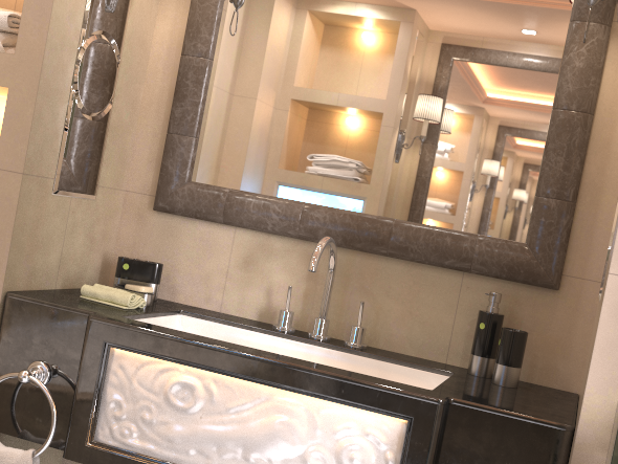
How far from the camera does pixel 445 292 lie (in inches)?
94.2

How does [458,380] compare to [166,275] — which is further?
[166,275]

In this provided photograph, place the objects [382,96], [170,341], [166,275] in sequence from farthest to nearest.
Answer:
[166,275] > [382,96] > [170,341]

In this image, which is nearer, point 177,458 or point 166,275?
point 177,458

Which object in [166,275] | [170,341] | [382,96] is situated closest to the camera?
[170,341]

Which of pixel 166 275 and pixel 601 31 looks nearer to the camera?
pixel 601 31

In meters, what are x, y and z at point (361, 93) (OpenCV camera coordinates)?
(0.14, -0.36, 2.46)

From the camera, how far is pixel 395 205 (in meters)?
2.42

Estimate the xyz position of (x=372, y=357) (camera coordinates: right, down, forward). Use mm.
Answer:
(158, 314, 2309)

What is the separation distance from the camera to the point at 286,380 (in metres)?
1.94

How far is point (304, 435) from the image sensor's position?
1951mm

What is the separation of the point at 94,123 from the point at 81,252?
1.15 ft

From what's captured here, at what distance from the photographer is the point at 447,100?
2391mm

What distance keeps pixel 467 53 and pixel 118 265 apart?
1.08m

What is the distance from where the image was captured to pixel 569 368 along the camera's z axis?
2.29m

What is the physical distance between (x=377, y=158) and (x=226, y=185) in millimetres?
429

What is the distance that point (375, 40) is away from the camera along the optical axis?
2455mm

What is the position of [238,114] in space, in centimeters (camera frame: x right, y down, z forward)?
(-19, -32, 256)

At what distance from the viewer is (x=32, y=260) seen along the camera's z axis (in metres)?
2.30

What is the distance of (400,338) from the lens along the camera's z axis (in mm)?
2423

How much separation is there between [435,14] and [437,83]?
7.1 inches

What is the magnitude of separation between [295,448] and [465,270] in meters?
0.69

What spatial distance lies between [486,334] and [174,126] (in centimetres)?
103
